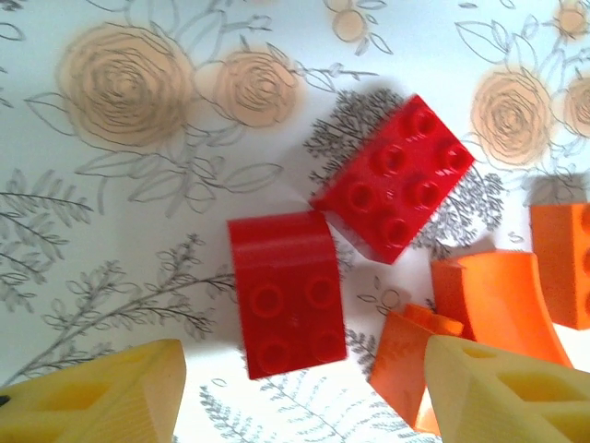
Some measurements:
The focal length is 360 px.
Prompt: Distance from pixel column 476, row 163 to the flat red brick seen at column 287, row 294? Tell me briefly.
Response: My estimate is 0.096 metres.

Prompt: Distance from pixel column 289, row 94 to pixel column 17, row 267? Tell me briefly.
Response: My estimate is 0.102 metres.

Prompt: Distance from pixel column 184, row 165 to pixel column 112, row 219? Tell me briefly.
Response: My estimate is 0.028 metres.

Prompt: Distance from pixel column 137, row 270 to pixel column 85, row 342? Tell me briefly.
Response: My estimate is 0.027 metres.

Prompt: I'd like the distance from the camera to pixel column 137, row 270. Tell me briefly.
Response: Its depth is about 0.115 metres.

